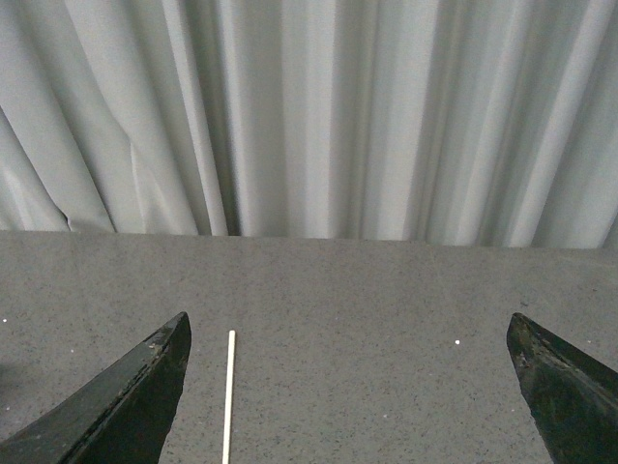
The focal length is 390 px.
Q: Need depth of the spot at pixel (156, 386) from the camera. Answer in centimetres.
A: Its depth is about 8.0 cm.
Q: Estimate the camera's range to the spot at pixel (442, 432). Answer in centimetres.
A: 37.1 cm, roughly.
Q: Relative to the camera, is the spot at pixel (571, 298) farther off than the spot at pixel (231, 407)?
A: Yes
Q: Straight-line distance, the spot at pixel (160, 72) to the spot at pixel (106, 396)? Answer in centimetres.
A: The distance is about 59.8 cm.
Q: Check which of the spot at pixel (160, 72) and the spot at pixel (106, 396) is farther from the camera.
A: I'd go with the spot at pixel (160, 72).
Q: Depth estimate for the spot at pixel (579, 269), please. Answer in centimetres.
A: Approximately 61.1 cm.
